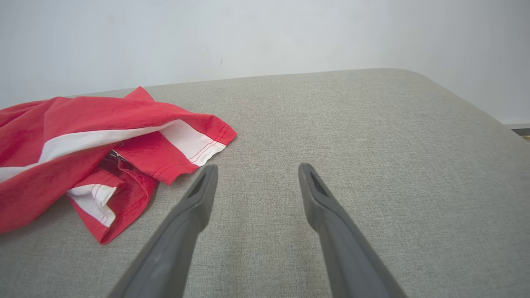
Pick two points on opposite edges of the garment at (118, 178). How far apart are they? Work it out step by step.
Real span ~ 13.4 cm
Edge pixels: (118, 98), (118, 234)
Apparent span = 234 - 98 = 136 px
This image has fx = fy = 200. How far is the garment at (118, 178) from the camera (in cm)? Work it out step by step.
Depth = focal length * real span / apparent span = 200 * 13.4 / 136 = 19.7 cm
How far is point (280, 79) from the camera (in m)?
0.406
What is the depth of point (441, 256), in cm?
15.0
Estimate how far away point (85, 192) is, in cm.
17.6
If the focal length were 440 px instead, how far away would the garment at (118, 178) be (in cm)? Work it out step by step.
Depth = focal length * real span / apparent span = 440 * 13.4 / 136 = 43.4 cm
